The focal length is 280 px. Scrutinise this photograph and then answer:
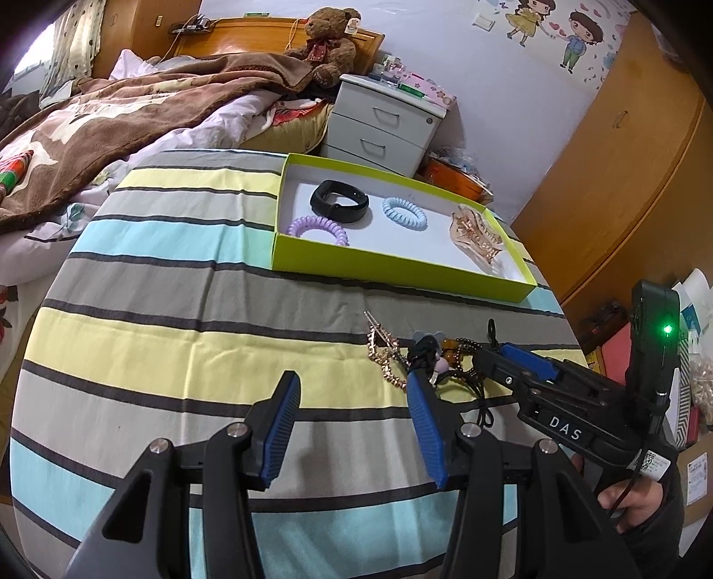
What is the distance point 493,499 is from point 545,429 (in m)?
0.099

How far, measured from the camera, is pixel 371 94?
0.813 meters

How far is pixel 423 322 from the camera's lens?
0.710ft

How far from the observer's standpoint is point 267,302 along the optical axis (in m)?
0.180

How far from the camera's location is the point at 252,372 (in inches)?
5.72

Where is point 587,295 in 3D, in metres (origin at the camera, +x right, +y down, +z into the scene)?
(0.731, 0.005, 0.637)

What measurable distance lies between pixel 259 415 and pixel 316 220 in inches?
7.54

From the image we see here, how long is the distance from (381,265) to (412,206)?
0.492ft

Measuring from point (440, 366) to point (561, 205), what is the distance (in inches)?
45.35

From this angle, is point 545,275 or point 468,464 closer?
point 468,464

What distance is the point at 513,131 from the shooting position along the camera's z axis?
1.074 m

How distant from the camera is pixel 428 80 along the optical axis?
104.4 centimetres

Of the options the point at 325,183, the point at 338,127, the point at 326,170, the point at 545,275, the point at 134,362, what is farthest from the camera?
the point at 338,127

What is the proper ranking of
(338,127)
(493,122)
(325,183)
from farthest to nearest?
(493,122) → (338,127) → (325,183)

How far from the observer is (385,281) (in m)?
0.225

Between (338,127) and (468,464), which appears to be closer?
(468,464)

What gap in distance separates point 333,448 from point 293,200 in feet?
0.740

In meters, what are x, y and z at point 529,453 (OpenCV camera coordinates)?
(0.056, 0.051, 0.063)

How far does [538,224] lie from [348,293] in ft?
4.057

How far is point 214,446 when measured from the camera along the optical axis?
6.3 cm

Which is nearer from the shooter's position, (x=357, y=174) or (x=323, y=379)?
(x=323, y=379)

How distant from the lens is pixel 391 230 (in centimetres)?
28.1

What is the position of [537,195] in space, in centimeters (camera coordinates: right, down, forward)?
(94.5, -50.6, 115.5)
